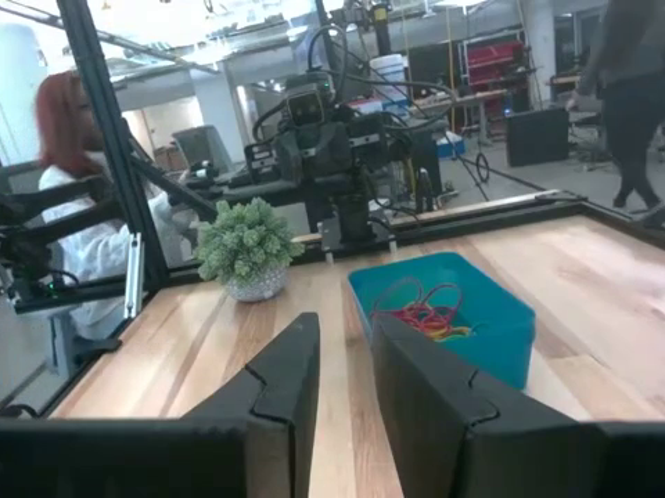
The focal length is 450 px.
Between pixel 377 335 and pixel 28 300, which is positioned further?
pixel 28 300

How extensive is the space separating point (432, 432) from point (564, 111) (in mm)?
4906

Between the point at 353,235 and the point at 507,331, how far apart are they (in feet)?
1.424

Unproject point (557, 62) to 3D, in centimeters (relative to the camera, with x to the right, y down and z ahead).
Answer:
(198.4, -164.8, 410.7)

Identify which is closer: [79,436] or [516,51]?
[79,436]

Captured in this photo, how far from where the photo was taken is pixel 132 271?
2.344ft

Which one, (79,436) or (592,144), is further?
(592,144)

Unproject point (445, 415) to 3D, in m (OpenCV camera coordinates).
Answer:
(0.016, 0.024, 0.066)

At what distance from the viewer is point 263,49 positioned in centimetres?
417.4

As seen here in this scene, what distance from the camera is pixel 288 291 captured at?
0.668 metres

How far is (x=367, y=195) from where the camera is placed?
739 millimetres

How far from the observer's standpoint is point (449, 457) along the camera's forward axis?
0.065 meters

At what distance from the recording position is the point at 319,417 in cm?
38.7

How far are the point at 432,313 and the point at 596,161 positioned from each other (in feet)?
14.462

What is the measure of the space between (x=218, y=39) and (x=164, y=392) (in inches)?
167.18

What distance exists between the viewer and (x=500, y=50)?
13.262ft

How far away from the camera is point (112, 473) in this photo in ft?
0.117
